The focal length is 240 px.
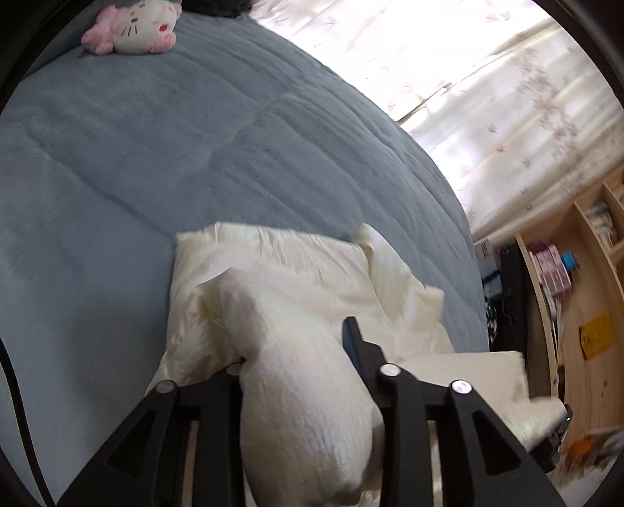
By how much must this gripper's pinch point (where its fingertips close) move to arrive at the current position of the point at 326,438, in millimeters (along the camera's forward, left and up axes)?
(-80, -4, -11)

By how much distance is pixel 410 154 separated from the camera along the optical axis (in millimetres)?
838

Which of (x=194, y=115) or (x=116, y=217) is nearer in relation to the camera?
(x=116, y=217)

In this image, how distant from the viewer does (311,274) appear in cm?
26.5

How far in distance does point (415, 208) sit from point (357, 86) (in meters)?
0.76

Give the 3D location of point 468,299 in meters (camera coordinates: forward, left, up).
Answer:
(0.642, -0.507, -0.116)

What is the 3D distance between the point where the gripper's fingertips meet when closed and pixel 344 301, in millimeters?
152

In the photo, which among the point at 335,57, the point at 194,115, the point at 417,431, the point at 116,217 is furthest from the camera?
the point at 335,57

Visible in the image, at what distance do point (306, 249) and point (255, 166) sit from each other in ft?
0.49

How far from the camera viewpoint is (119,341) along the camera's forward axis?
0.14 meters

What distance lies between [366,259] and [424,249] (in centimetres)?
30.3

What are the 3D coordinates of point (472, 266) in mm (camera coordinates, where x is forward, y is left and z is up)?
(797, -645, -13)

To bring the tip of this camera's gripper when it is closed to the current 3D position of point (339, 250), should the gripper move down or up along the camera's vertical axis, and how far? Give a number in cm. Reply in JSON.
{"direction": "up", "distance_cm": 5.1}

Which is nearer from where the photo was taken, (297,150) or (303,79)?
(297,150)

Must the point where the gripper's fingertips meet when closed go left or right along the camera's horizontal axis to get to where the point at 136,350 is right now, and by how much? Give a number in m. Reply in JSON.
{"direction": "left", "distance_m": 0.144}

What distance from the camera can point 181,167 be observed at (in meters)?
0.25

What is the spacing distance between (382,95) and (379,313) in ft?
3.59

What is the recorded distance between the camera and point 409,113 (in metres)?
0.94

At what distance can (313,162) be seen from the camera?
0.40 meters

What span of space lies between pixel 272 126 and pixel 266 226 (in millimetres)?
217

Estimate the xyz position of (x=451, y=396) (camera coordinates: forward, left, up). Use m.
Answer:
(0.061, -0.048, -0.045)

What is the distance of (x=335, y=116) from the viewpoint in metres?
0.53

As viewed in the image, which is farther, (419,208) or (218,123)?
(419,208)

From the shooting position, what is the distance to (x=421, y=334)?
1.151 ft

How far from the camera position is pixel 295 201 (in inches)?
13.32

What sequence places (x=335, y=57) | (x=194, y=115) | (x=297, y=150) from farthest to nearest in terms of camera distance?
(x=335, y=57) > (x=297, y=150) > (x=194, y=115)

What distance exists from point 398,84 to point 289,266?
1114mm
